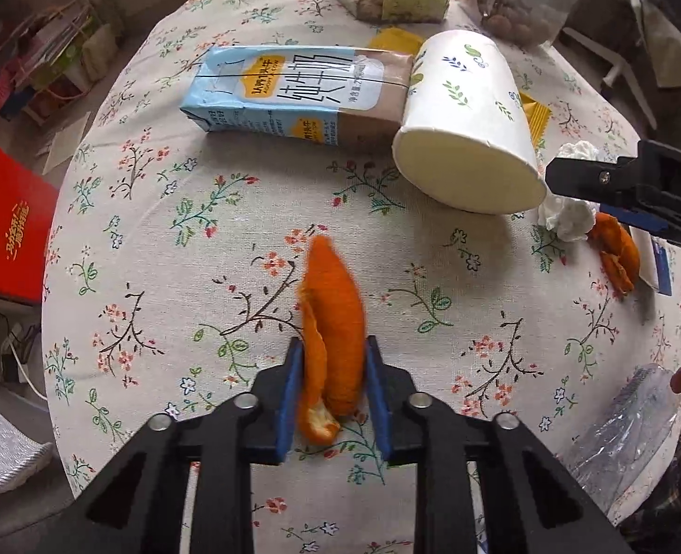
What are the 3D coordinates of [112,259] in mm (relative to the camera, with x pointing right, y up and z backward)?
(-135, 10, -132)

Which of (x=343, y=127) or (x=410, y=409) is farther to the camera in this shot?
(x=343, y=127)

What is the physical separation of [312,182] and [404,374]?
0.327 ft

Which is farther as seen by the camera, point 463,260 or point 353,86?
point 463,260

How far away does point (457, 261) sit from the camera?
134 mm

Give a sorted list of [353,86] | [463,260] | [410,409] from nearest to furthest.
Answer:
[410,409] → [353,86] → [463,260]

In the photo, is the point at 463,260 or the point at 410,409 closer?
the point at 410,409

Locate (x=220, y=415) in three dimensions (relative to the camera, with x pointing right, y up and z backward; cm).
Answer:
(-3.3, -3.9, -6.9)

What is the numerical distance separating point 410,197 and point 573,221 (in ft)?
0.312

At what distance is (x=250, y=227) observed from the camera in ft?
0.444

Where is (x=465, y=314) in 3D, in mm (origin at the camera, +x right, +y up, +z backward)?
(60, -18, -129)

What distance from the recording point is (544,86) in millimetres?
164

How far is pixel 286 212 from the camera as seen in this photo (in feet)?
0.448

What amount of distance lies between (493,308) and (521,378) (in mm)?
41

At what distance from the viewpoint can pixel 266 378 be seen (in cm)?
9.1

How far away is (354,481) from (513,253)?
0.460 ft

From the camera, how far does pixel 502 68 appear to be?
91 millimetres

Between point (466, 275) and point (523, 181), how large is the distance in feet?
0.179

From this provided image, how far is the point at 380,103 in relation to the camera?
0.110 meters

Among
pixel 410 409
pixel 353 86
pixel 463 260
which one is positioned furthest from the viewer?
pixel 463 260

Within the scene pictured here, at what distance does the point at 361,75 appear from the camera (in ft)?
0.365

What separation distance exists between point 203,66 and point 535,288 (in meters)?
0.223

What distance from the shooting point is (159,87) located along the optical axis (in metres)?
0.159
